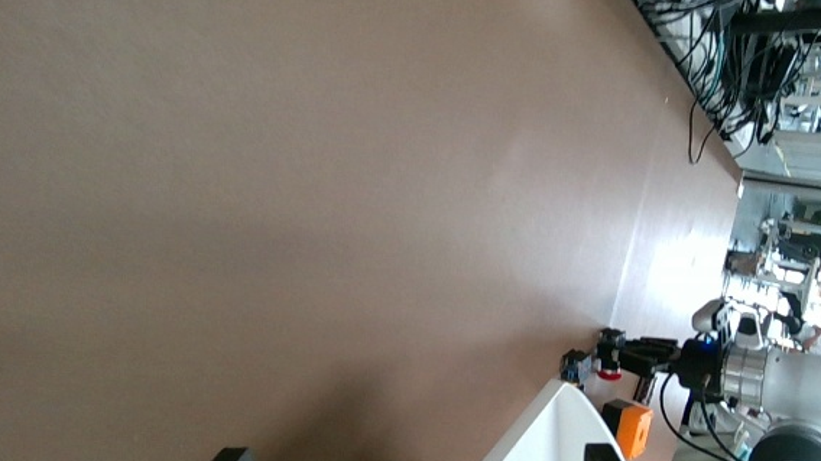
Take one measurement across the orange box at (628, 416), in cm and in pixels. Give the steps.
Physical span ≈ 9.4 cm
Edge pixels: (619, 400), (645, 446)
Span in the image = √((645 − 619)² + (446 − 400)²) = 53 px
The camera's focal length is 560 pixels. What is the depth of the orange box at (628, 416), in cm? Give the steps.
Distance from the camera = focal length × physical span / span in the image = 560 × 9.4 / 53 = 99.3 cm
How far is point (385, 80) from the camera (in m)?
0.415
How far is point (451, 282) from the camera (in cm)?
53.5
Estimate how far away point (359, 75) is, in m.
0.394
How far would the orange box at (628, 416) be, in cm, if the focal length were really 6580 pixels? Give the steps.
Distance from the camera = focal length × physical span / span in the image = 6580 × 9.4 / 53 = 1167.0 cm
